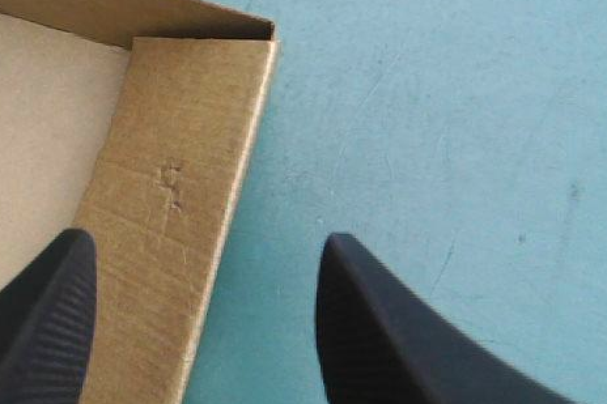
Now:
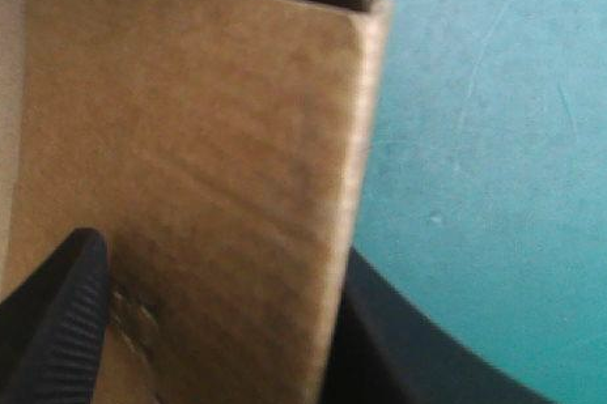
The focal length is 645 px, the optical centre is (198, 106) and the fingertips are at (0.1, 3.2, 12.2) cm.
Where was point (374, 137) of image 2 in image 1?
[290, 171]
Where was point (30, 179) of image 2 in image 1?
[113, 141]
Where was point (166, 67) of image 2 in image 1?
[201, 70]
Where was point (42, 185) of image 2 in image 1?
[121, 141]
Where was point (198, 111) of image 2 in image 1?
[211, 83]
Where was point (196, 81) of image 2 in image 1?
[213, 72]
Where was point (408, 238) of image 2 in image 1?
[305, 230]
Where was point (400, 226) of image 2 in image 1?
[301, 223]
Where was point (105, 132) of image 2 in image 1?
[165, 104]
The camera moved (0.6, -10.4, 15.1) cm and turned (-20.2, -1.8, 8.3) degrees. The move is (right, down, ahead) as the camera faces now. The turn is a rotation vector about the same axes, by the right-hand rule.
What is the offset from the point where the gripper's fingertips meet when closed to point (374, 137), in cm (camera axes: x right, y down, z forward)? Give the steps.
In image 1: (290, 171)
Lens distortion: small
Without the rotation = (290, 171) rotated by (20.2, 1.8, -8.3) degrees = (306, -76)
Disparity in y = -76 − 137 = -213 px
Pixels from centre = -76 − 106 = -182 px
Depth = (focal length × move down − pixels from centre × move ahead) ÷ disparity = (645 × (-10.4) − (-182) × 15.1) ÷ (-213) = (-6708 − (-2748.2)) ÷ (-213) = -3959.8 ÷ (-213) = 18.6 cm
Right of the camera = (x − centre x) × depth ÷ focal length = (374 − 198) × 18.6 ÷ 645 = 5.1 cm
Down from the camera = (y − centre y) × depth ÷ focal length = (137 − 106) × 18.6 ÷ 645 = 0.9 cm
From the fingertips = (right, down, depth) − fingertips = (5.1, 0.9, 18.6) − (0.1, 3.2, 12.2) = (5.0, -2.3, 6.4) cm
Between the fingers? no
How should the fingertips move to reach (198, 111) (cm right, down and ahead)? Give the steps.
In image 1: (211, 83)
Lens distortion: small
Without the rotation = (211, 83) rotated by (20.2, 1.8, -8.3) degrees = (212, -161)
Disparity in y = -161 − 111 = -272 px
Pixels from centre = -161 − 106 = -267 px
Depth = (focal length × move down − pixels from centre × move ahead) ÷ disparity = (645 × (-10.4) − (-267) × 15.1) ÷ (-272) = (-6708 − (-4031.7)) ÷ (-272) = -2676.3 ÷ (-272) = 9.8 cm
Right of the camera = (x − centre x) × depth ÷ focal length = (198 − 198) × 9.8 ÷ 645 = 0.0 cm
Down from the camera = (y − centre y) × depth ÷ focal length = (111 − 106) × 9.8 ÷ 645 = 0.1 cm
From the fingertips = (right, down, depth) − fingertips = (0.0, 0.1, 9.8) − (0.1, 3.2, 12.2) = (-0.1, -3.1, -2.4) cm
Between the fingers? no
